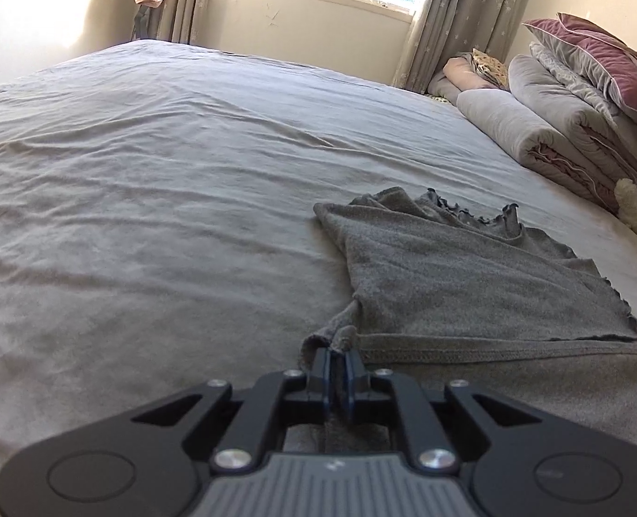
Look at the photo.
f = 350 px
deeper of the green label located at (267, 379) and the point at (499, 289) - not in the image
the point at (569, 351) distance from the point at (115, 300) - 11.4 in
